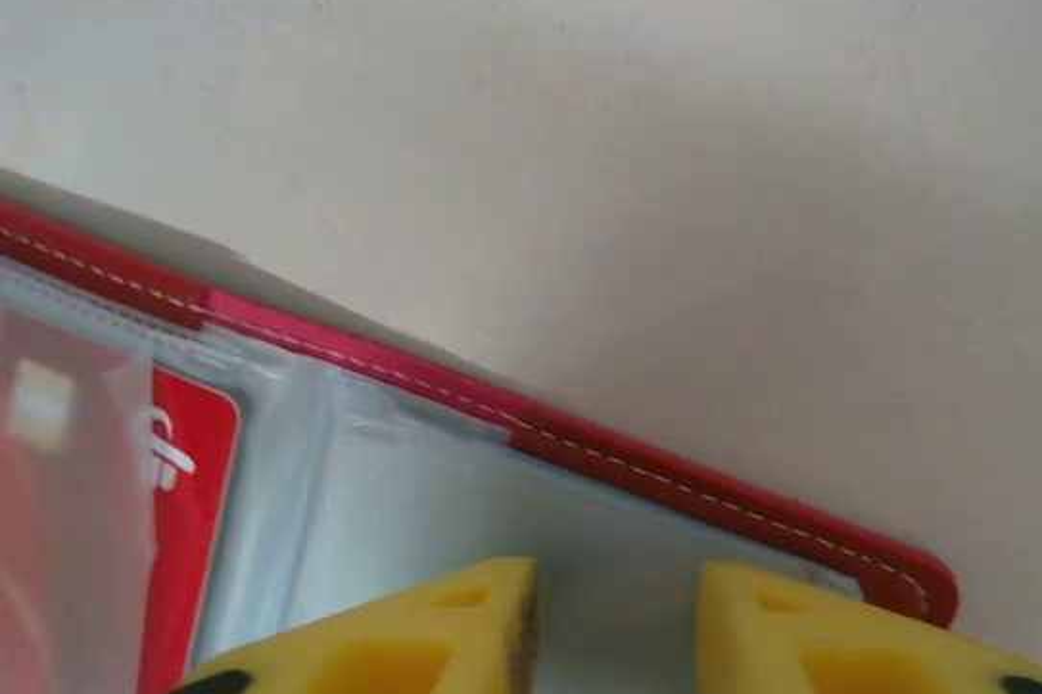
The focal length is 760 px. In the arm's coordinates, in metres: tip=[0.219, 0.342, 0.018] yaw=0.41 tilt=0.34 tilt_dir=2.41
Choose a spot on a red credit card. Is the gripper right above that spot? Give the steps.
Red credit card: pixel (198, 420)
Where the gripper would land: (624, 582)
Error right in the picture ≈ -0.057 m
Error up in the picture ≈ 0.019 m
Picture right, in the arm's axes = (cos(yaw), sin(yaw)) = (cos(0.41), sin(0.41)) = (0.917, 0.399)
Picture up, in the arm's axes = (-sin(yaw), cos(yaw)) = (-0.399, 0.917)
Move = error right × picture right + error up × picture up = -0.057 × (0.917, 0.399) + 0.019 × (-0.399, 0.917) = (-0.060, -0.005) m
New position = tip + move = (0.219, 0.342) + (-0.060, -0.005) = (0.159, 0.337) m
Distance to move = √((-0.060)² + (-0.005)²) = 0.060 m
Lined up (within 0.02 m)? 0.060 ≥ 0.02, so no
